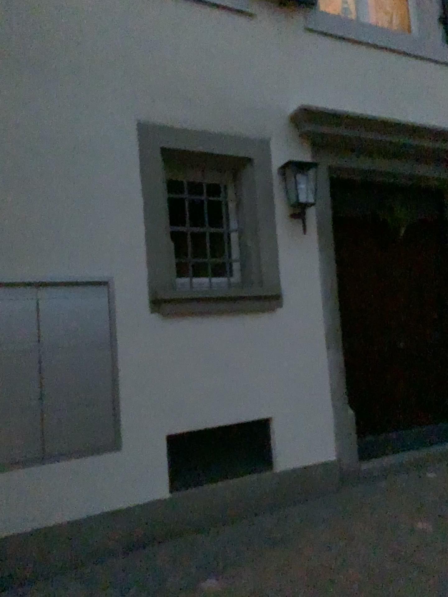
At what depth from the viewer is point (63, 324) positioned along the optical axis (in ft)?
9.25

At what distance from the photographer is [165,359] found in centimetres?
310

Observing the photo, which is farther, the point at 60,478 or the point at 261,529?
the point at 261,529

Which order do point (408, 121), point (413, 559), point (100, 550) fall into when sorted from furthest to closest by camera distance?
point (408, 121), point (100, 550), point (413, 559)

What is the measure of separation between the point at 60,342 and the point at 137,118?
4.92 feet

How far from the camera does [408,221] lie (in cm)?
433

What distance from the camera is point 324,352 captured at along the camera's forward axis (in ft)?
12.0

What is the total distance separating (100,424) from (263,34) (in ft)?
9.76

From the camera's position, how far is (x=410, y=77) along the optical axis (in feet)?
14.1

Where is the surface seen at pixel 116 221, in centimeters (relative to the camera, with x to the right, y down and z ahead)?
(-65, -43, 304)

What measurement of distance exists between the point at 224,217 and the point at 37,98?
1.47 meters

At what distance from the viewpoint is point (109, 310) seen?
295 cm

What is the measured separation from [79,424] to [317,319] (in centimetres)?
183

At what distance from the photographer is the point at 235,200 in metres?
3.64

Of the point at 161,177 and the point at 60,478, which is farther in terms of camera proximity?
the point at 161,177

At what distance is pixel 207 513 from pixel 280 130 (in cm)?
270

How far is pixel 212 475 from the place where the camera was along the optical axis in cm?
330

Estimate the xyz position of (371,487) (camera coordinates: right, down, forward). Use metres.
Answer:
(1.05, 1.39, 3.52)

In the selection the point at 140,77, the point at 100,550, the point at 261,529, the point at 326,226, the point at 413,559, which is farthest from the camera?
the point at 326,226

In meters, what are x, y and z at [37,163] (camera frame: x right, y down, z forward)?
(-1.07, -0.74, 2.86)

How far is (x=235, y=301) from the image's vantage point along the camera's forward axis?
3332 millimetres

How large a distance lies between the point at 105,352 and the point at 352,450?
203cm

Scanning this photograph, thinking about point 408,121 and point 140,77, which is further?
point 408,121
